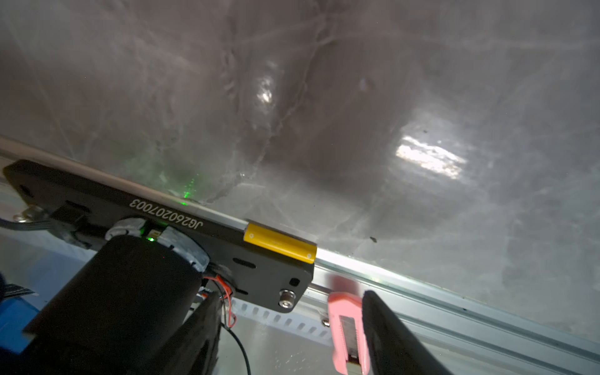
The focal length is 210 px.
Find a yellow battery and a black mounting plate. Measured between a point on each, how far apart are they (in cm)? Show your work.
Yellow battery: pixel (267, 238), depth ~ 12.2 cm
Black mounting plate: pixel (47, 186), depth ~ 12.5 cm
Offset across the image ~ 13.5 cm
Depth offset = 12.5 - 12.2 = 0.3 cm
Straight-line distance = sqrt(offset across the image**2 + depth offset**2) = sqrt(13.5**2 + 0.3**2) = 13.5 cm
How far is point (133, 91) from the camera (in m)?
0.088
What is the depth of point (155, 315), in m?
0.107
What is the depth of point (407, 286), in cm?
13.4
